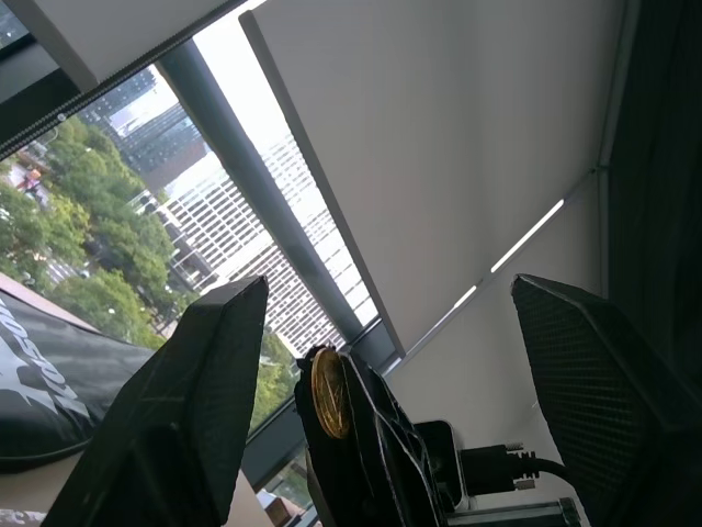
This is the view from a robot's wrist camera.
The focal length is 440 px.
### So how far away from us is the point at (547, 378) in this picture? [centimetres]
9.0cm

### Depth of the point at (584, 402) from the viewer? [centimetres]
7.5cm

### What is the depth value of the point at (342, 429)? [centimetres]
11.4cm

### How far away from the viewer does the point at (172, 396) sit? [centimetres]
6.2cm

### From the point at (172, 396), how far is the point at (625, 410)? [centimetres]
6.6cm

### What's the distance from my viewpoint to the point at (625, 410)? [centimetres]
6.4cm

### What's the camera's distance to the point at (632, 389)? [centimetres]
6.3cm

